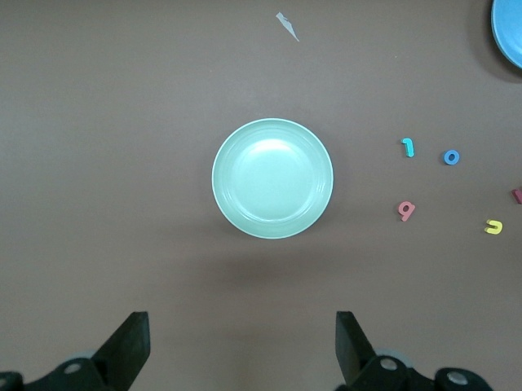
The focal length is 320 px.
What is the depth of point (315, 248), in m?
0.558
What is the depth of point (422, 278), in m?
0.565
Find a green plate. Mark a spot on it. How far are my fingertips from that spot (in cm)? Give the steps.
Where the fingertips would meet: at (243, 318), depth ≈ 16.4 cm
Green plate: at (272, 171), depth ≈ 53.3 cm
Ahead = object depth - fingertip depth = 53.3 - 16.4 = 36.9 cm
Right of the fingertips ≈ 2.6 cm
Down from the fingertips ≈ -10.9 cm
Straight-line distance = sqrt(ahead^2 + right^2 + down^2) = sqrt(36.9^2 + 2.6^2 + (-10.9)^2) = 38.6 cm
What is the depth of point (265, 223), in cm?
54.0
